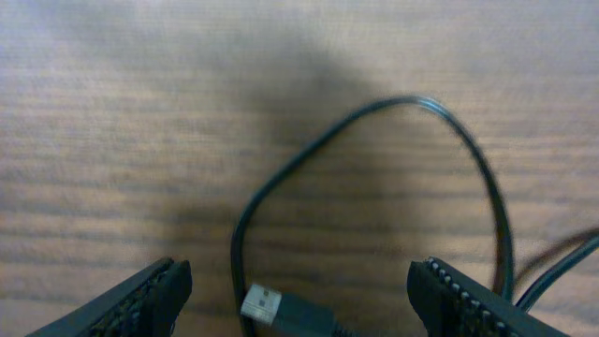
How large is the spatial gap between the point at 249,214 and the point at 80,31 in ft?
0.445

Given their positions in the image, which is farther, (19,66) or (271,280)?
(19,66)

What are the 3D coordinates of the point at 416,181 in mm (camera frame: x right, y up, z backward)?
(54, -6, -143)

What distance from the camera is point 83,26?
161 millimetres

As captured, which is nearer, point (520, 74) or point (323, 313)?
point (323, 313)

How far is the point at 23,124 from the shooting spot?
13.8 cm

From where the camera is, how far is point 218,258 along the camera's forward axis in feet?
0.405

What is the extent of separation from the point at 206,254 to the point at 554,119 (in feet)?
0.622

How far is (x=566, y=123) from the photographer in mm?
162

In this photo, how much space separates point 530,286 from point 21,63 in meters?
0.259

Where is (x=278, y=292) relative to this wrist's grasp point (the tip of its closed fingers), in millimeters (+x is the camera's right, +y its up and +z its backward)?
(-8, -14, -22)

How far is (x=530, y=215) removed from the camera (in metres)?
0.141

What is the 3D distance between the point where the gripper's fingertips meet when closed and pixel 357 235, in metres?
0.044

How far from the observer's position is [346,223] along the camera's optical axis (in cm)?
13.3

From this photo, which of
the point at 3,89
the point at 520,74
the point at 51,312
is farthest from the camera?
the point at 520,74

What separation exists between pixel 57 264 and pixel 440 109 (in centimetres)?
18.6

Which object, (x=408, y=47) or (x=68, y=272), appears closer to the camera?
(x=68, y=272)

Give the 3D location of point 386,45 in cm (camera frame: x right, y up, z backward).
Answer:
(4.8, 7.0, -17.2)

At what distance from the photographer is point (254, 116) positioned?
14.9 centimetres

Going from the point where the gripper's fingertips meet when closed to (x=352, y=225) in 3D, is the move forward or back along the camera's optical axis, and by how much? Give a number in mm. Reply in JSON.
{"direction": "forward", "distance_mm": 38}

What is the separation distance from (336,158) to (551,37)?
0.161 metres

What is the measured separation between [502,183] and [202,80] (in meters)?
0.156

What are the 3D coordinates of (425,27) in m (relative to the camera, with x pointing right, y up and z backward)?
(0.073, 0.084, -0.179)

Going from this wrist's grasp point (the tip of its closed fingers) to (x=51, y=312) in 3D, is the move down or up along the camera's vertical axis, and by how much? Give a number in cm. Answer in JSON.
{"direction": "down", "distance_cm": 2.0}

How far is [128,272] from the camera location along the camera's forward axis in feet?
0.391

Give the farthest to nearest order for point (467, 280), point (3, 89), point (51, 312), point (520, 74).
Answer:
point (520, 74) > point (3, 89) > point (51, 312) > point (467, 280)

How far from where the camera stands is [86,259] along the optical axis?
0.392 feet
